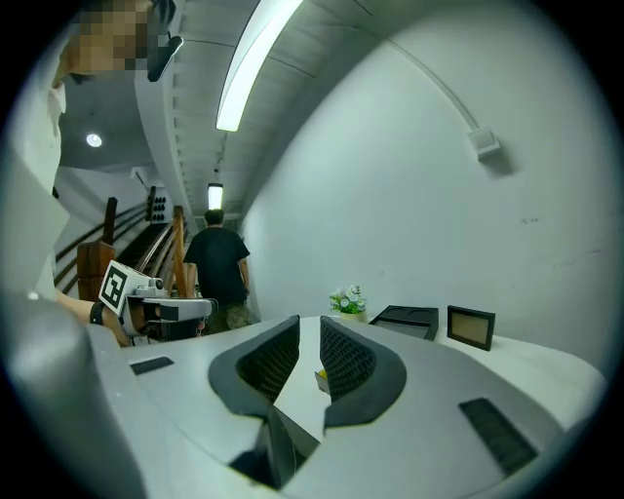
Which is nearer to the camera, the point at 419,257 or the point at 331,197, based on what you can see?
the point at 419,257

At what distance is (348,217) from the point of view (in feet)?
2.56

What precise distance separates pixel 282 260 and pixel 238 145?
1535 millimetres

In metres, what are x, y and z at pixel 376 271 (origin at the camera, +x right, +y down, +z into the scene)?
(0.308, 0.121, 0.664)

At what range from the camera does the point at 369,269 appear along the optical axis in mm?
701

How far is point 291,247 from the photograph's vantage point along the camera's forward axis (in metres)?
1.35

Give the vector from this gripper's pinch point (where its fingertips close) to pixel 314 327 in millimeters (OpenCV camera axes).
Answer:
(18, 352, 565)

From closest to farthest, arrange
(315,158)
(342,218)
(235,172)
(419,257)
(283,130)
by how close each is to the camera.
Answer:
(419,257) < (342,218) < (315,158) < (283,130) < (235,172)

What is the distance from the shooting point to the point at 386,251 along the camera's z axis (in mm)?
619

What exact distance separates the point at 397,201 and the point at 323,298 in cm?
78.2

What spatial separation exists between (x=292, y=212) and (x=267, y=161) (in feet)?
3.28

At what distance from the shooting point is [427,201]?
1.497ft

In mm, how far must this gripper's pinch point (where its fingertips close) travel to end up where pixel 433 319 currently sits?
507

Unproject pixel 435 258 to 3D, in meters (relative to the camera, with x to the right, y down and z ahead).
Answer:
(0.455, 0.047, 0.451)

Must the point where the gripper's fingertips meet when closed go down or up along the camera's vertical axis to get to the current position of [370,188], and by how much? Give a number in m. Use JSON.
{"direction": "up", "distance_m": 0.328}

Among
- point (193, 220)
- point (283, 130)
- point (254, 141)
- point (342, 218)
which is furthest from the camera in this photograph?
point (193, 220)

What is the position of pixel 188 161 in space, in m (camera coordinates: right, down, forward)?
(-1.644, -1.129, 1.451)

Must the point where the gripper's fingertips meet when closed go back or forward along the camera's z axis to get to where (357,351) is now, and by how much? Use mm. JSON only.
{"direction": "back", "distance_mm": 38}

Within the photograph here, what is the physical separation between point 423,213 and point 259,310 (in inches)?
115.10

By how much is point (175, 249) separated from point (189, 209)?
96.9cm

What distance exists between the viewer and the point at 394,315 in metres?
0.48

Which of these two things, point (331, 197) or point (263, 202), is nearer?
point (331, 197)

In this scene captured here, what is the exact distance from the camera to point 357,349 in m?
0.07

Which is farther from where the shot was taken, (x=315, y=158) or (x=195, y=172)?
(x=195, y=172)

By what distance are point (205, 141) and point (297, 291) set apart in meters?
1.99

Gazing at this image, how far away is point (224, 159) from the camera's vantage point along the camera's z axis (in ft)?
5.47

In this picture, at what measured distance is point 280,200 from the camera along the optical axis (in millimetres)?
1455
